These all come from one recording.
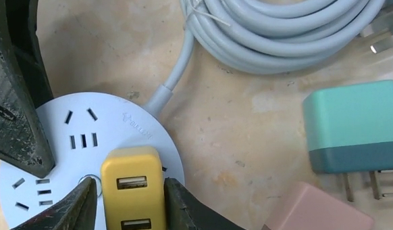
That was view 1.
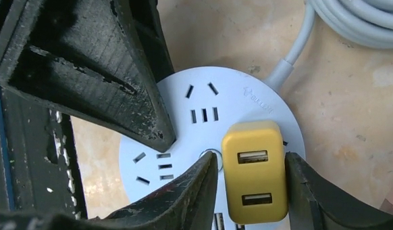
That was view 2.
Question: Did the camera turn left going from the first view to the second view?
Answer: yes

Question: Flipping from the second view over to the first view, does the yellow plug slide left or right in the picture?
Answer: left

